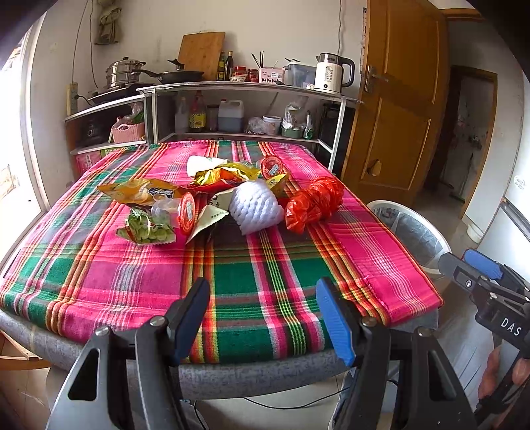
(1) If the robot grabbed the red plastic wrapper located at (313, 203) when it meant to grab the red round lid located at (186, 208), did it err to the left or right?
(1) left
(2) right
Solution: (2) right
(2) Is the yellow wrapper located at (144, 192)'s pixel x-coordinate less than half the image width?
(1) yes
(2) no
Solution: (1) yes
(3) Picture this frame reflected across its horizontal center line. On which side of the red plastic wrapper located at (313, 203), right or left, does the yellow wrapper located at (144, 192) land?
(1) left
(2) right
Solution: (1) left
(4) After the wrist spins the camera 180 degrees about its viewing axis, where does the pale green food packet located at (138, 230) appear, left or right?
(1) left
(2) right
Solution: (2) right
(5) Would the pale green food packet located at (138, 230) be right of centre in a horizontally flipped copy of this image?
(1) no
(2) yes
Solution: (2) yes
